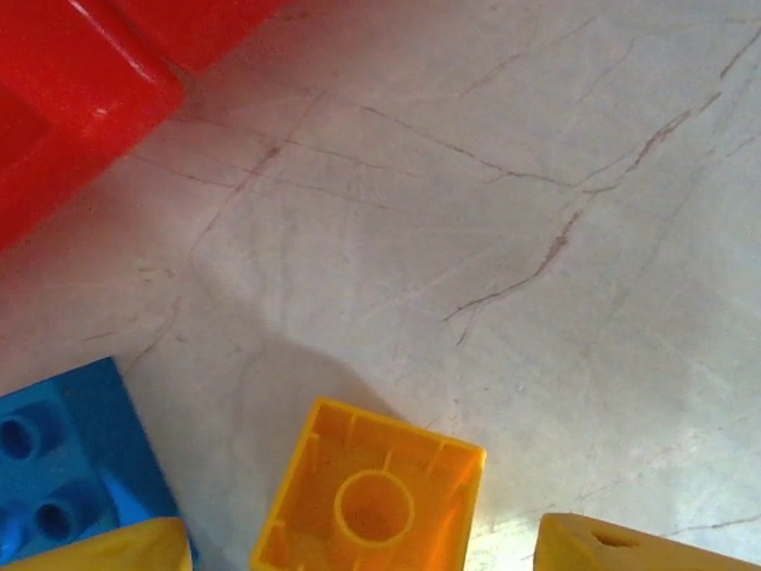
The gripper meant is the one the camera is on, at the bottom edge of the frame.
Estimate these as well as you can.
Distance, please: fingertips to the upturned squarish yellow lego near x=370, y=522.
0.4 centimeters

